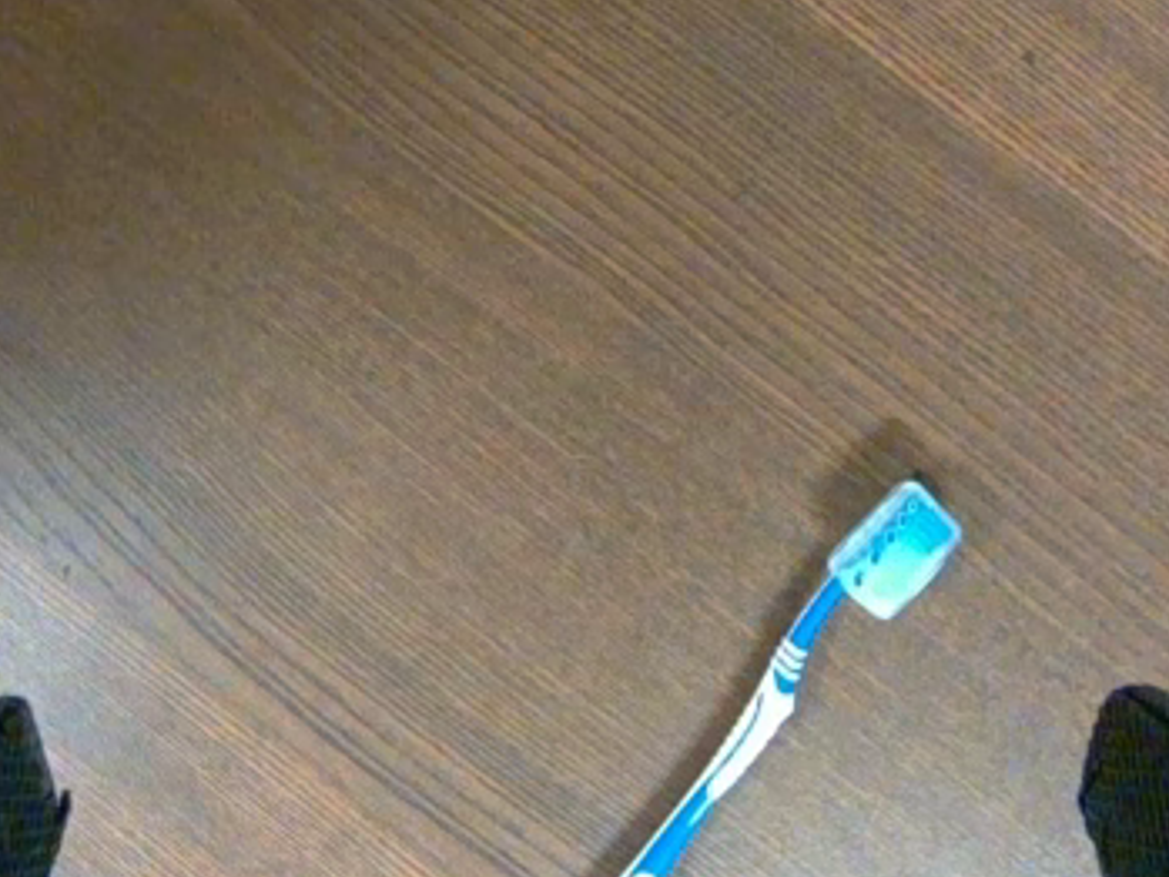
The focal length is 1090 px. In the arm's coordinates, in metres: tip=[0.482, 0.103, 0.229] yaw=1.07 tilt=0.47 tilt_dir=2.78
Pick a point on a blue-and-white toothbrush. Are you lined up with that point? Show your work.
Blue-and-white toothbrush: at (889, 560)
Spot straight below the gripper: (634, 485)
Offset right in the image ≈ 0.074 m
Offset up in the image ≈ -0.020 m
Image right, in the arm's axes = (cos(yaw), sin(yaw)) = (cos(1.07), sin(1.07)) = (0.480, 0.877)
Image up, in the arm's axes = (-sin(yaw), cos(yaw)) = (-0.877, 0.480)
Move = offset right × image right + offset up × image up = 0.074 × (0.480, 0.877) + (-0.020) × (-0.877, 0.480) = (0.053, 0.055) m
New position = tip + move = (0.482, 0.103) + (0.053, 0.055) = (0.535, 0.158) m
Length of the move = √(0.053² + 0.055²) = 0.076 m
Lined up (within 0.02 m)? 0.076 ≥ 0.02, so no
